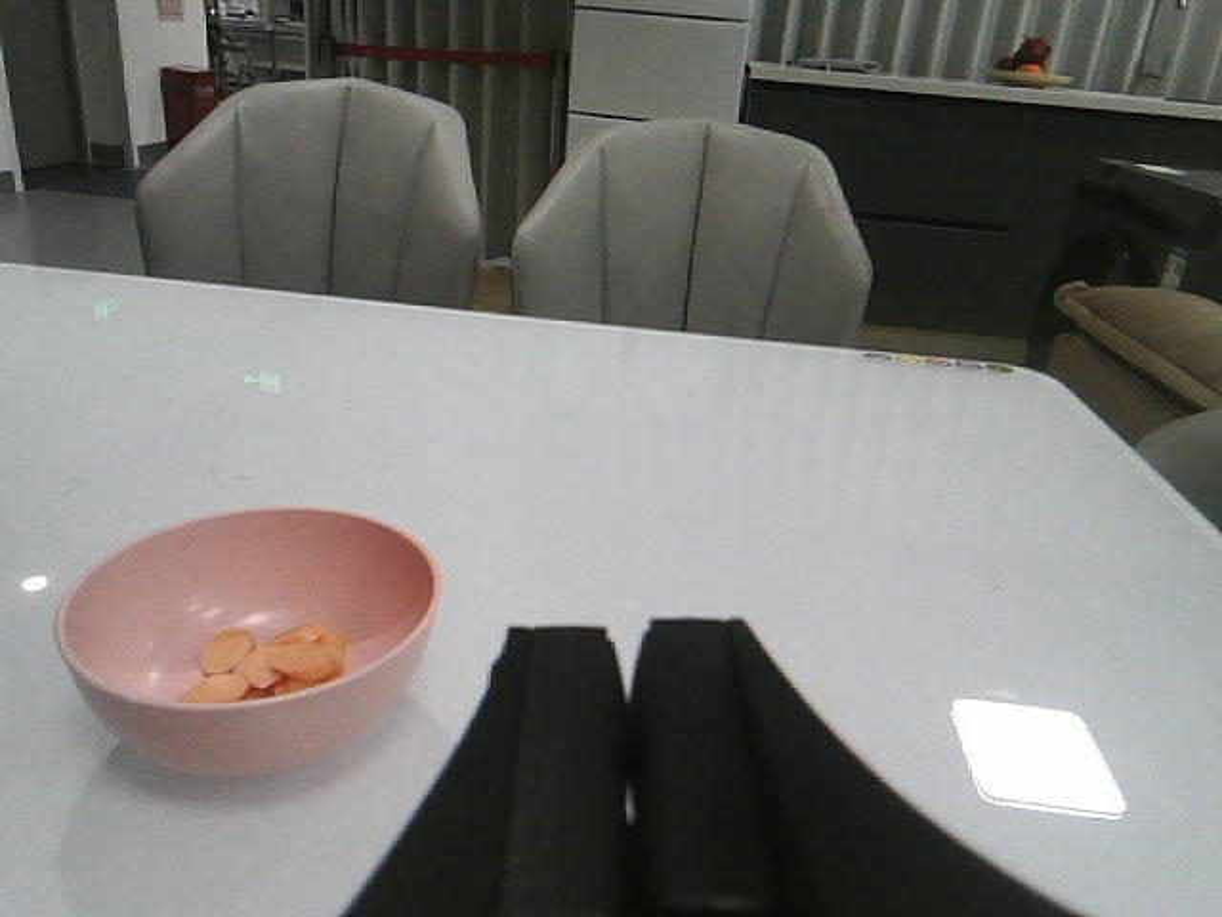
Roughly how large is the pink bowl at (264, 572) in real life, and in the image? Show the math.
Physical span: about 13.1 cm
Edges: (94, 711), (428, 555)
Apparent span = sqrt((428 - 94)^2 + (711 - 555)^2) = 369 px
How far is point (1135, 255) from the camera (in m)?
1.804
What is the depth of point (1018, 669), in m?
0.456
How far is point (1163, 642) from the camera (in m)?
0.488
